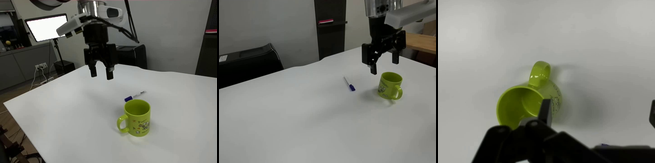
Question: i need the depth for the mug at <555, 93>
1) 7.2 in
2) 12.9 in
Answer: 2

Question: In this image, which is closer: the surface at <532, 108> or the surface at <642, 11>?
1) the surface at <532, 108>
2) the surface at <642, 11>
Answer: 2

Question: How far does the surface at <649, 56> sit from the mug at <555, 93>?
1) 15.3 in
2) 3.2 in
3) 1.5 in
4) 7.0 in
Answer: 4

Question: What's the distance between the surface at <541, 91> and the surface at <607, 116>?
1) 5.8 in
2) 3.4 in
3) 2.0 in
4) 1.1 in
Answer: 1

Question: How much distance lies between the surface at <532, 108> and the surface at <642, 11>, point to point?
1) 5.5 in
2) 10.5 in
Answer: 2

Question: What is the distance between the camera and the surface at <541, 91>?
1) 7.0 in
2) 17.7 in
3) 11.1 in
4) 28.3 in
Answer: 3

